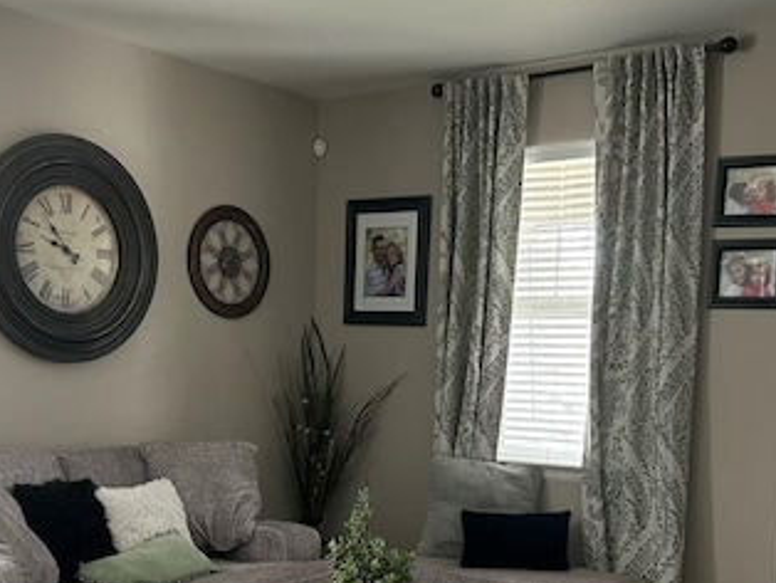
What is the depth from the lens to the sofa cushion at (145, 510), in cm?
462.1
